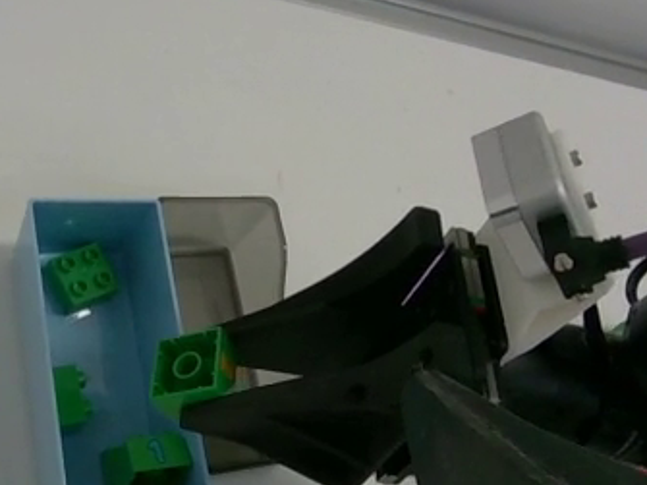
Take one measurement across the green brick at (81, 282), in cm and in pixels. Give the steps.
True size ≈ 3.3 cm
Edges: (70, 252), (90, 305)
Size in the image = √((90 - 70)² + (305 - 252)²) = 57 px
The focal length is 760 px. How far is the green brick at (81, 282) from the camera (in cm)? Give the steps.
Depth = focal length · true size / size in the image = 760 · 3.3 / 57 = 44.0 cm
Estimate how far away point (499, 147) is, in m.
0.246
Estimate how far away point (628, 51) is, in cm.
83.0
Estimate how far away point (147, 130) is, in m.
0.530
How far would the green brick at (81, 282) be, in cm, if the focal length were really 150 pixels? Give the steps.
Depth = focal length · true size / size in the image = 150 · 3.3 / 57 = 8.7 cm
